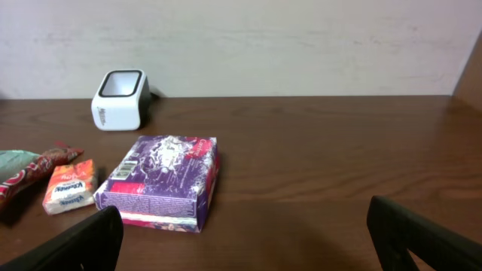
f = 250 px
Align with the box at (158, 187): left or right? left
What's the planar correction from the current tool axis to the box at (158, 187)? left: 3.4 inches / down: 3.5 inches
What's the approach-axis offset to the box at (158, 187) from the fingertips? 5.5 inches
